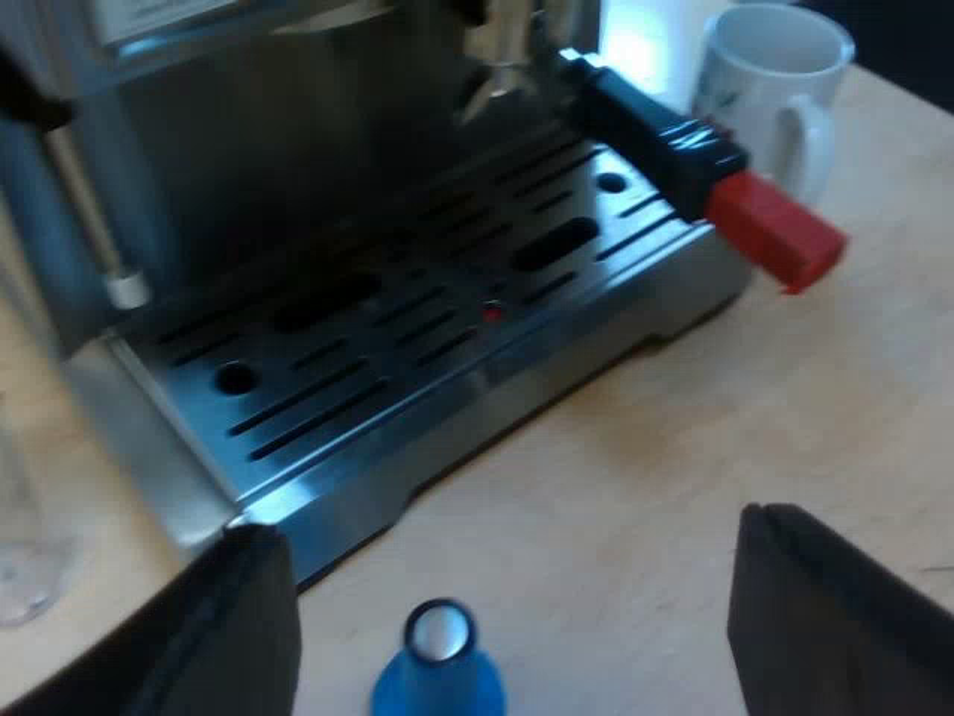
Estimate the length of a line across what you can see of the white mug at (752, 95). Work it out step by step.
Physical size ≈ 7.3 cm
Edge pixels: (698, 84), (828, 111)
Apparent size = √((828 − 698)² + (111 − 84)²) = 133 px
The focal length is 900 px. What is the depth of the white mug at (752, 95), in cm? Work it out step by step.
Distance = focal length × physical size / apparent size = 900 × 7.3 / 133 = 49.4 cm
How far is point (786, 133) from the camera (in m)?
0.500
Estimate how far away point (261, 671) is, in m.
0.104
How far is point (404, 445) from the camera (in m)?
0.372
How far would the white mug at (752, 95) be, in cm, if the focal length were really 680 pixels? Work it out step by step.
Distance = focal length × physical size / apparent size = 680 × 7.3 / 133 = 37.3 cm
